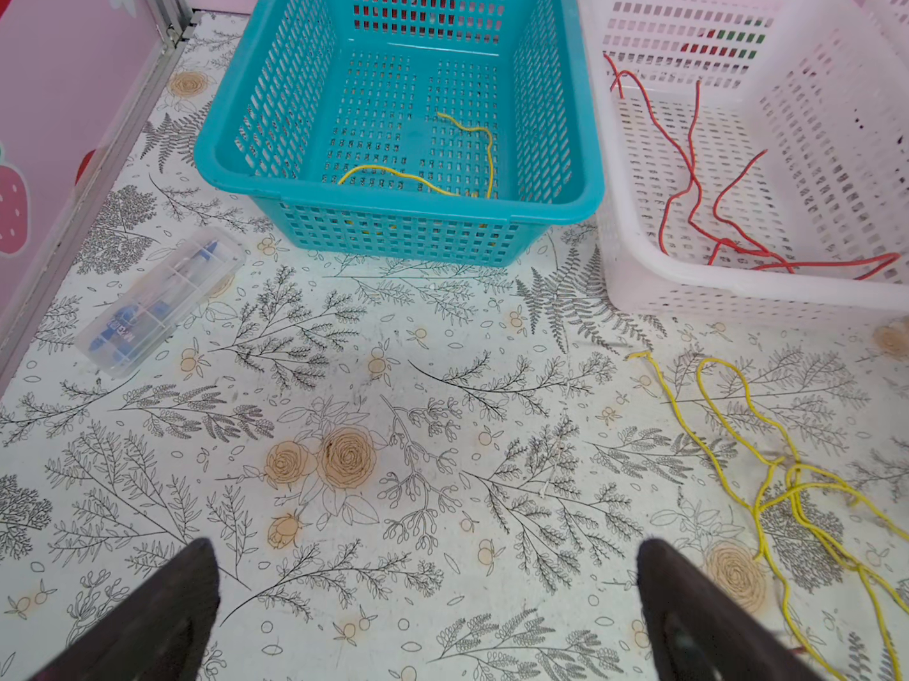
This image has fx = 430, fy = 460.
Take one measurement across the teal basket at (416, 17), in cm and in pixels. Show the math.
Actual size ≈ 26.1 cm
Opposite edges: (228, 70), (591, 105)
Size in the image = √((591 - 228)² + (105 - 70)²) = 365 px
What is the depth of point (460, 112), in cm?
45.4
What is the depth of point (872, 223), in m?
0.346
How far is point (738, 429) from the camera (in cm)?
31.8
